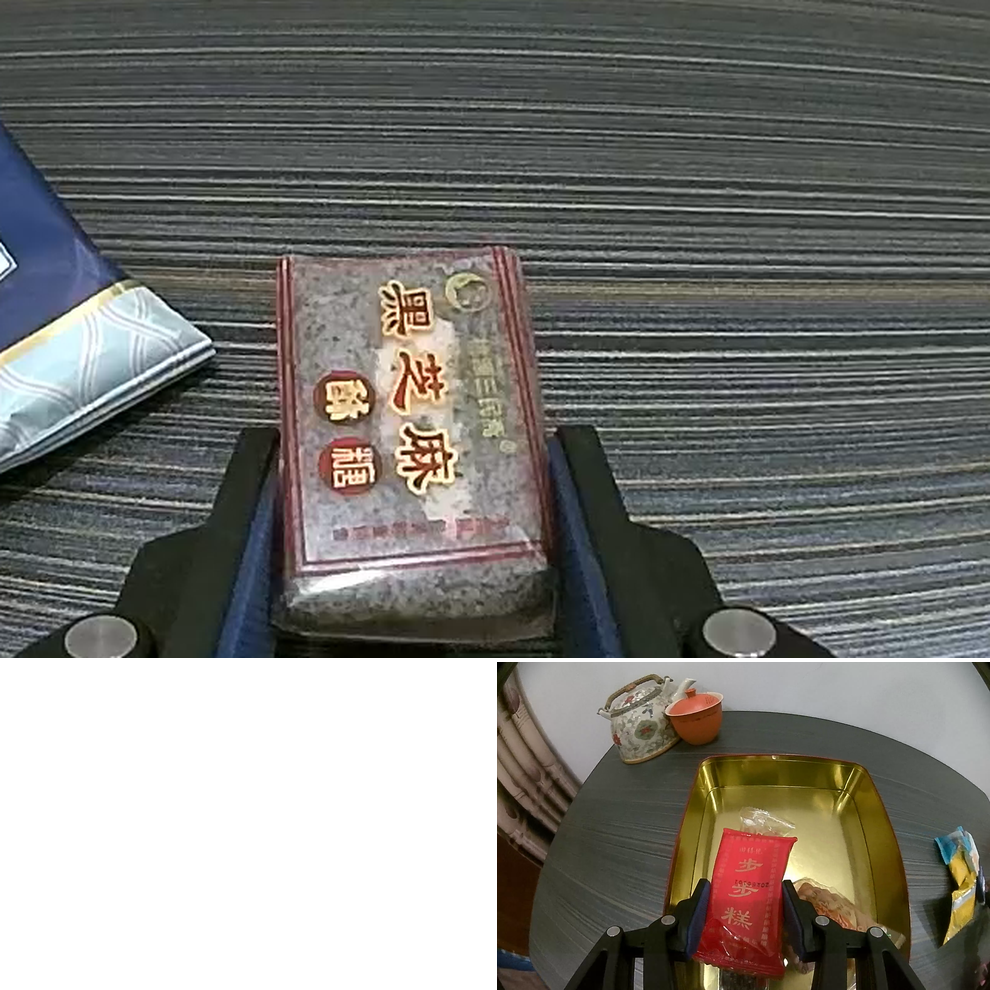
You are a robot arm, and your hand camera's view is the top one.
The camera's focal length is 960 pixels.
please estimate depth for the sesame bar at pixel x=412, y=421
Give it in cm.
11.6 centimetres
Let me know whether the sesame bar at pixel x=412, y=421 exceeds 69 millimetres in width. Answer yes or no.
no
